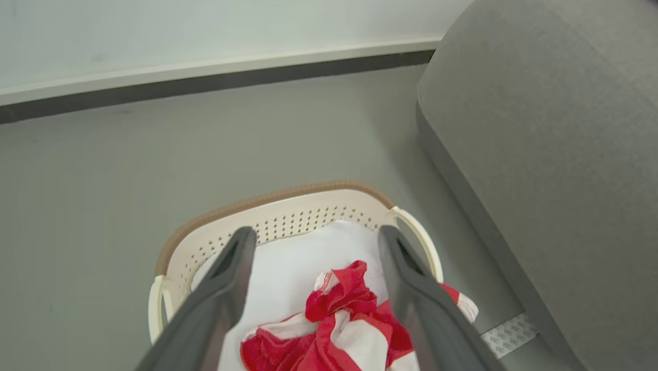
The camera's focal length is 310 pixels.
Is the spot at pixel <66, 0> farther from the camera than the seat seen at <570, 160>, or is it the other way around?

spot at pixel <66, 0>

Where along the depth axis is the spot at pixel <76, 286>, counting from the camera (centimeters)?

40.7

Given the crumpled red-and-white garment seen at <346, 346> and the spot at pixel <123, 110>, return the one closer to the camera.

crumpled red-and-white garment seen at <346, 346>

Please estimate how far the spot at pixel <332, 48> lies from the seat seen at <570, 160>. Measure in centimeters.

51.0

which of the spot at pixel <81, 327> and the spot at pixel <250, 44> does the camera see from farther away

spot at pixel <250, 44>

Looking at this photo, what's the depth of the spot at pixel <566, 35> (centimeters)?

37.1

